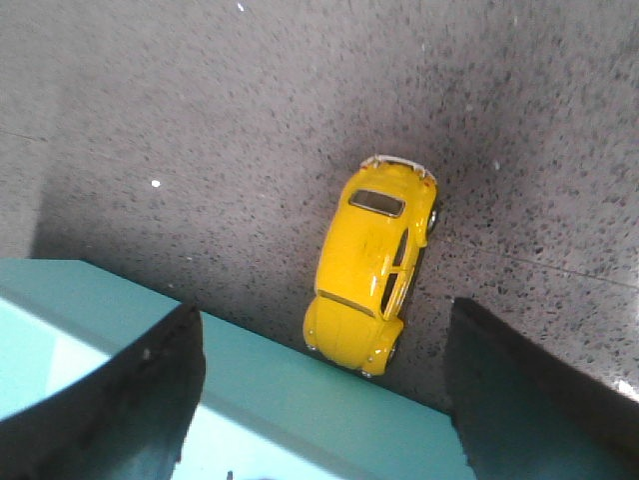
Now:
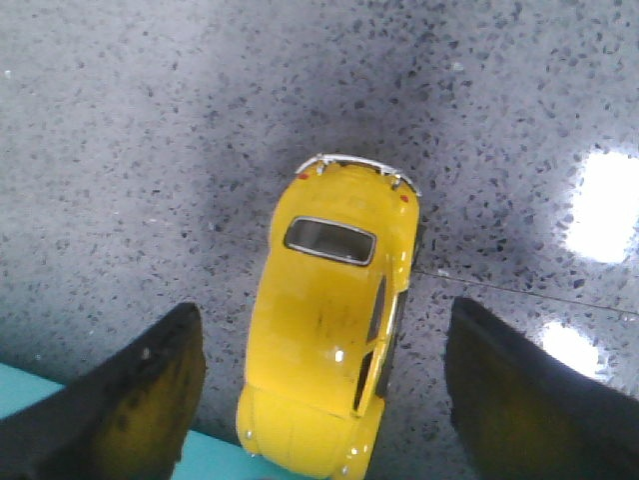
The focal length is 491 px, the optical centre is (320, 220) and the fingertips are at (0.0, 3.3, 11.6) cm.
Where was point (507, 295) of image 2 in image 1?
[492, 256]
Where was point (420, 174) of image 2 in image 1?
[441, 174]
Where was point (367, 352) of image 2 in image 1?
[393, 272]
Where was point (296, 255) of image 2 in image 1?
[354, 209]
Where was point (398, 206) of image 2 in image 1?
[422, 188]
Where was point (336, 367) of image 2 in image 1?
[371, 277]
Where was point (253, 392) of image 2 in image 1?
[317, 301]
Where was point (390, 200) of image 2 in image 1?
[417, 184]
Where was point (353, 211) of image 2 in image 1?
[393, 187]
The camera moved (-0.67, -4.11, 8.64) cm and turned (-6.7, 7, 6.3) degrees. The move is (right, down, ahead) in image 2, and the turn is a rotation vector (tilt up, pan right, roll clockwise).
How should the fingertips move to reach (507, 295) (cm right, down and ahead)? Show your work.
Same point in image 1: (492, 256)
Lens distortion: small
With the camera's turn undone = (492, 256) rotated by (6.7, -7, -6.3) degrees = (427, 183)
Parallax in y = 183 - 295 = -112 px
Pixels from centre = 183 - 220 = -37 px
Depth = (focal length * move down - pixels from centre * move ahead) / parallax = (491 * (-4.11) - (-37) * 8.64) / (-112) = (-2018.01 - (-319.68)) / (-112) = -1698.33 / (-112) = 15.2 cm
Right of the camera = (x - centre x) * depth / focal length = (507 - 320) * 15.2 / 491 = 5.8 cm
Down from the camera = (y - centre y) * depth / focal length = (295 - 220) * 15.2 / 491 = 2.3 cm
Offset = (right, down, depth) - fingertips = (5.8, 2.3, 15.2) - (0.0, 3.3, 11.6) = (5.8, -1.0, 3.6) cm
If I closed now, would that point be between the fingertips? no
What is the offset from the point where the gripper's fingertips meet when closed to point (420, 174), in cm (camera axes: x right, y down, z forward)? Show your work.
Same point in image 1: (441, 174)
Lens distortion: small
With the camera's turn undone = (441, 174) rotated by (6.7, -7, -6.3) degrees = (372, 107)
Parallax in y = 107 - 174 = -67 px
Pixels from centre = 107 - 220 = -113 px
Depth = (focal length * move down - pixels from centre * move ahead) / parallax = (491 * (-4.11) - (-113) * 8.64) / (-67) = (-2018.01 - (-976.32)) / (-67) = -1041.69 / (-67) = 15.5 cm
Right of the camera = (x - centre x) * depth / focal length = (420 - 320) * 15.5 / 491 = 3.2 cm
Down from the camera = (y - centre y) * depth / focal length = (174 - 220) * 15.5 / 491 = -1.5 cm
Offset = (right, down, depth) - fingertips = (3.2, -1.5, 15.5) - (0.0, 3.3, 11.6) = (3.2, -4.8, 3.9) cm
If I closed now, would that point be between the fingertips? no
